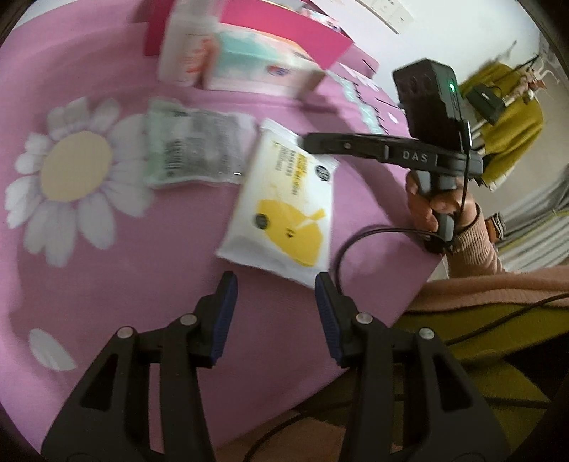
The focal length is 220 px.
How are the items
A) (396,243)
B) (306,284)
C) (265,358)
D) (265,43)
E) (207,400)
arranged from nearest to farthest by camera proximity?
(207,400) < (265,358) < (306,284) < (265,43) < (396,243)

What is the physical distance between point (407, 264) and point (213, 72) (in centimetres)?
27.0

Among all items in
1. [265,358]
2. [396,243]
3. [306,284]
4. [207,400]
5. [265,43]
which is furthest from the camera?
[396,243]

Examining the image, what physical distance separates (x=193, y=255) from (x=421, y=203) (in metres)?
0.217

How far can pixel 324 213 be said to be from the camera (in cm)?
17.2

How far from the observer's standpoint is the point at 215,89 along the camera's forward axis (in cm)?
17.3

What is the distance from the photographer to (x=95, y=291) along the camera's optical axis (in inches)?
3.22

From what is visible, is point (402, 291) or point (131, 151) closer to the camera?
point (131, 151)

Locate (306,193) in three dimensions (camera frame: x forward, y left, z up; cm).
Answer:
(16.7, -2.3, 2.3)

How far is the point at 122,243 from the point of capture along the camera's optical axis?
3.94 inches

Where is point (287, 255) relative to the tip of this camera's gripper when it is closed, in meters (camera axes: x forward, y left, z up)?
(0.009, -0.007, 0.014)

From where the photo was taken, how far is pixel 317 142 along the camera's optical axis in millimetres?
175

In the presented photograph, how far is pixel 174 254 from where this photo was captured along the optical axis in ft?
0.372

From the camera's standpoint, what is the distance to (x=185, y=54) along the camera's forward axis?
0.132m

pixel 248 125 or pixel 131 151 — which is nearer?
pixel 131 151

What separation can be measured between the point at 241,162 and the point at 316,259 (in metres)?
0.088

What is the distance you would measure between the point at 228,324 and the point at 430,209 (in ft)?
0.704

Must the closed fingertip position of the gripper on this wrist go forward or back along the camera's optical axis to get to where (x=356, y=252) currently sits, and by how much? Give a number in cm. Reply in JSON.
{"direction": "forward", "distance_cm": 4.8}

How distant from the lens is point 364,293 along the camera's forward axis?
0.162 m

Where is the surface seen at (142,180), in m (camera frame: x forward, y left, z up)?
(0.119, 0.086, 0.027)

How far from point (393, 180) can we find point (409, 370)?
0.873 feet

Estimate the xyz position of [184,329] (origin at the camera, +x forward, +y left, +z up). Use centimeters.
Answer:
(6.9, 3.4, -3.9)

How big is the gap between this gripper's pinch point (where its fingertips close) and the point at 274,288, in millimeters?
6

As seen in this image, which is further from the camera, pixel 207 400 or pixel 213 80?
pixel 213 80

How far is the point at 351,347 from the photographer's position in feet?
0.218

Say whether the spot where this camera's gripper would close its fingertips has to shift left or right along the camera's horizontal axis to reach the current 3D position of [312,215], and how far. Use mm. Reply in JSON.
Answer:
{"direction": "right", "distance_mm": 27}

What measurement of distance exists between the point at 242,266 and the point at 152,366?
0.270ft
